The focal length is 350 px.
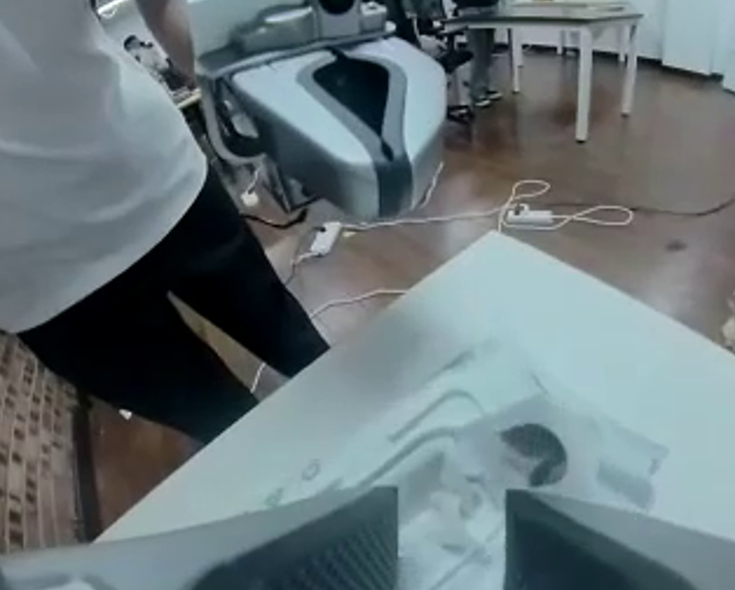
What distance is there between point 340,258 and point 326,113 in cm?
158.6

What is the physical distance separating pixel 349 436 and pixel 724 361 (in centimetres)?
24.9

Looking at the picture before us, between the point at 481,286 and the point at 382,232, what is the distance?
1.52 metres

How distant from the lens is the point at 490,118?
2511 mm

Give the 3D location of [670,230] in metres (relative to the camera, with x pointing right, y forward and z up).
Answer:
(1.318, 1.196, 0.312)

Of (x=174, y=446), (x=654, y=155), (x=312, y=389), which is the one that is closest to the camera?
(x=312, y=389)

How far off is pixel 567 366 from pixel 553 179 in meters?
1.85

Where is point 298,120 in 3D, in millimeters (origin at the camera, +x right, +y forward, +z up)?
(-28, 133, 67)

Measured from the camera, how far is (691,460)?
0.13 m

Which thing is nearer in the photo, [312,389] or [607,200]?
[312,389]

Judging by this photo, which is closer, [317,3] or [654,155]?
[317,3]

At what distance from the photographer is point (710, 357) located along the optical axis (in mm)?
158

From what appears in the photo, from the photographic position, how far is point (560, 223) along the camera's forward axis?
4.689 ft

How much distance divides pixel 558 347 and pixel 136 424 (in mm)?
1695

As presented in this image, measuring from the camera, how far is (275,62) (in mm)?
158

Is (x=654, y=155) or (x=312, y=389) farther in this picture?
(x=654, y=155)

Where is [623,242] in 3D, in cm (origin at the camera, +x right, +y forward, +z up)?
(106.6, 123.8, 24.0)

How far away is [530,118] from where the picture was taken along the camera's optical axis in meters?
2.34

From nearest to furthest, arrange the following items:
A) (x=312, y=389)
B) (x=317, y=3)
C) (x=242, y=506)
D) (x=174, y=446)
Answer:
1. (x=317, y=3)
2. (x=242, y=506)
3. (x=312, y=389)
4. (x=174, y=446)

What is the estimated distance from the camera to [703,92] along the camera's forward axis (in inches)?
83.57

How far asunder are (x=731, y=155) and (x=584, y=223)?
139.2 cm

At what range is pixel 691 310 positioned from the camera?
36.58 inches

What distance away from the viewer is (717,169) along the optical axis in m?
1.37
